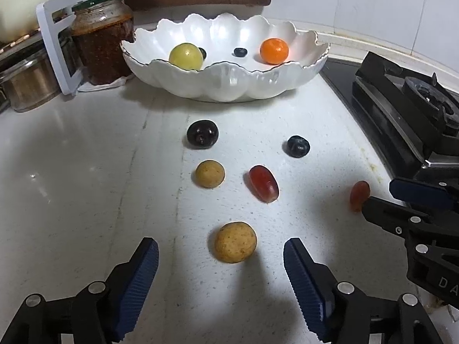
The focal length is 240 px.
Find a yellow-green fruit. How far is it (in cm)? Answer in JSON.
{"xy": [185, 56], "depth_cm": 27.9}
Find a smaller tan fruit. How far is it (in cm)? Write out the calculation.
Pixel: (210, 173)
Opposite edges: (195, 169), (224, 179)
Span in pixels = sqrt((224 - 195)^2 + (179 - 169)^2) = 31 px
Actual span: about 2.3 cm
Distance = focal length * actual span / span in pixels = 240 * 2.3 / 31 = 17.8 cm
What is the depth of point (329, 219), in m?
0.169
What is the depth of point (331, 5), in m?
0.342
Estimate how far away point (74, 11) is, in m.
0.224
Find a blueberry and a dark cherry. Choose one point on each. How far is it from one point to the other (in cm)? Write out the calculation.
Blueberry: at (298, 146), depth: about 20.5 cm
Dark cherry: at (202, 134), depth: about 20.6 cm
Difference in the image plane: about 8.7 cm
Depth difference = 20.6 - 20.5 = 0.1 cm
Straight-line distance = sqrt(difference in the image plane^2 + depth difference^2) = sqrt(8.7^2 + 0.1^2) = 8.7 cm
